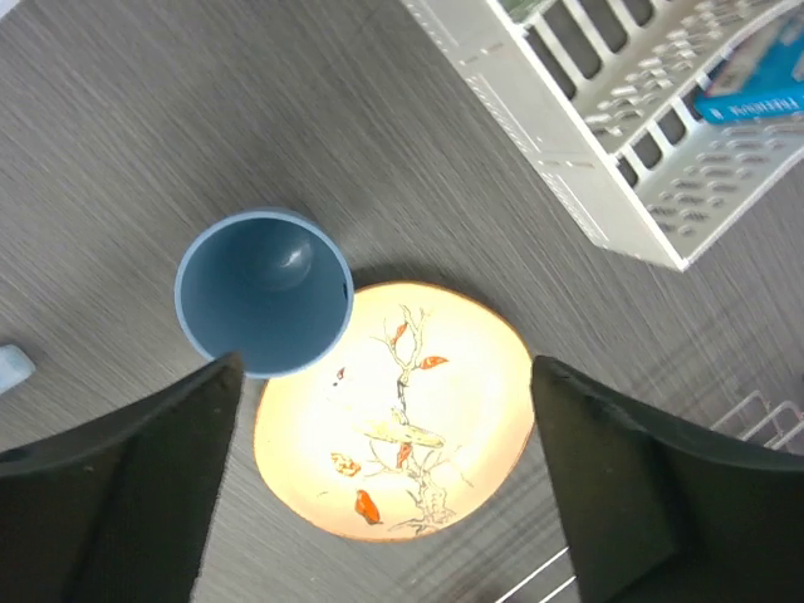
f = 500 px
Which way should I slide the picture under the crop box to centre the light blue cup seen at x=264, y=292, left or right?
Right
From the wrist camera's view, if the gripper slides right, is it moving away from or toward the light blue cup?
Away from
